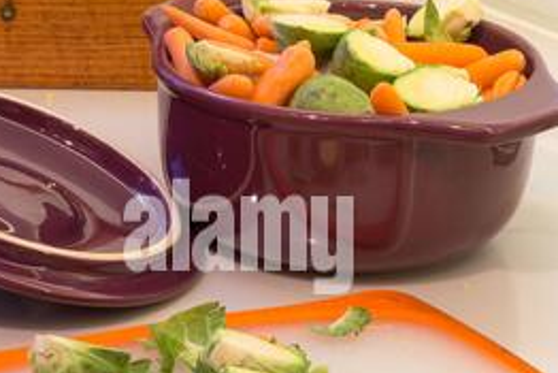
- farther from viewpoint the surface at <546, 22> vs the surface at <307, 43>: The surface at <546, 22>.
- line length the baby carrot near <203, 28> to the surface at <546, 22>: 0.46m.
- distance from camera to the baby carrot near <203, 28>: 1.38m.
